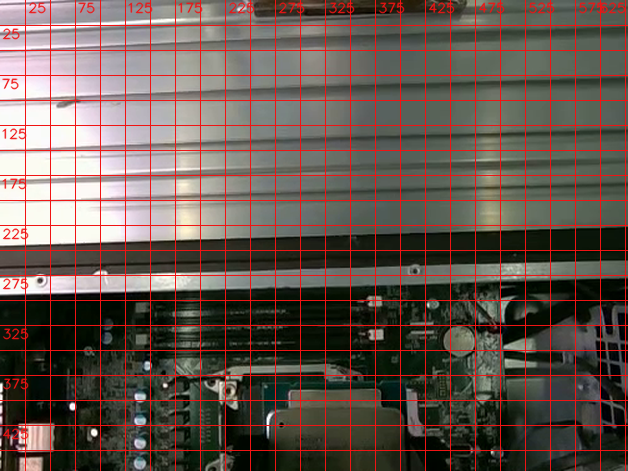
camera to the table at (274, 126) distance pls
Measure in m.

0.37

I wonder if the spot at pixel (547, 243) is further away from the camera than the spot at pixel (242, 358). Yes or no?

No

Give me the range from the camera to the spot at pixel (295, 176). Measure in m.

0.36

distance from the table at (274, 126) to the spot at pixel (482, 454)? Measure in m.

0.26

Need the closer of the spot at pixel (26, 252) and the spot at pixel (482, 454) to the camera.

spot at pixel (26, 252)

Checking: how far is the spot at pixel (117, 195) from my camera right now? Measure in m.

0.36

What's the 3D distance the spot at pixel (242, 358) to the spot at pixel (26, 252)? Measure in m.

0.17

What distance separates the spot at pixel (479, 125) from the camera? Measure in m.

0.37

